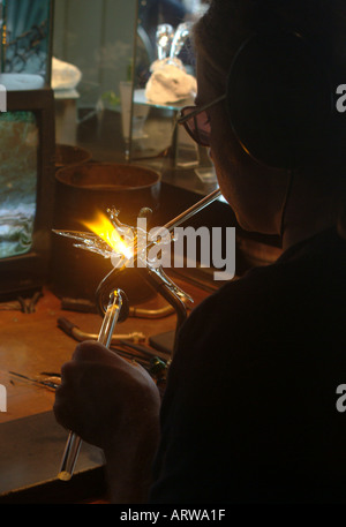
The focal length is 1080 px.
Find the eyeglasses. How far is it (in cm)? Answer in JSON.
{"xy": [197, 121], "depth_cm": 119.3}
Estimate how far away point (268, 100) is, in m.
1.033
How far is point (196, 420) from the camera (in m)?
0.976
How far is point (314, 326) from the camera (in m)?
0.979
